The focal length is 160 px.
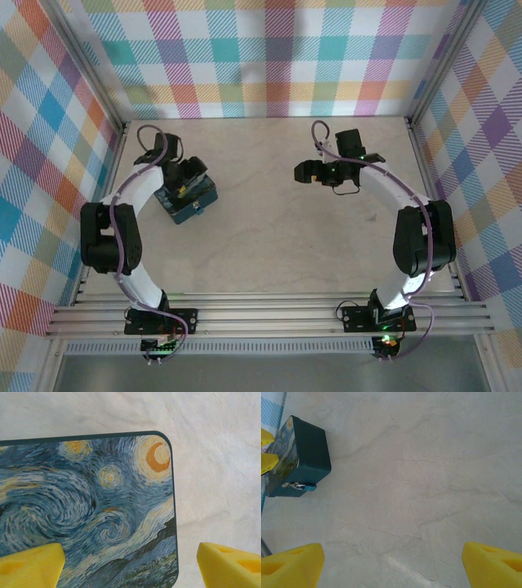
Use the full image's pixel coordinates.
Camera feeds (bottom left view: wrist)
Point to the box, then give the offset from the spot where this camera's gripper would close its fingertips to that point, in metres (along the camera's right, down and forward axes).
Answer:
(90, 498), offset (-0.023, -0.031, 0.001)

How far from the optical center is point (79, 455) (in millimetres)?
88

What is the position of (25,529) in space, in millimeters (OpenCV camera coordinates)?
(-54, 21, 83)

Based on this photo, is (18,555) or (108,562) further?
(108,562)

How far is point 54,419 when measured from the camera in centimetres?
14.6

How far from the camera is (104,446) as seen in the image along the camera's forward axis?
9.3 centimetres

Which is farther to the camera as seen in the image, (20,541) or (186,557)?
(186,557)

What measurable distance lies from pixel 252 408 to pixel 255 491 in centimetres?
14.6

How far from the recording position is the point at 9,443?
7.6cm

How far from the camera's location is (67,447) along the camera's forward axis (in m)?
0.085

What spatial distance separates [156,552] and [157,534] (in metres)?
0.014

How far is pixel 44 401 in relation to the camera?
5.54 inches

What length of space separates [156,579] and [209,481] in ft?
0.585

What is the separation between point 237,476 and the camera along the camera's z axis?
27.0 cm

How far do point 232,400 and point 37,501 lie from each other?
0.293 metres

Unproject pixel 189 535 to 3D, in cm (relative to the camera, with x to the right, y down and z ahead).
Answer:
(9.3, 6.8, 24.2)

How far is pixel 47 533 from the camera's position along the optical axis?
87 mm

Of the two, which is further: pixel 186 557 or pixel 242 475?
pixel 242 475
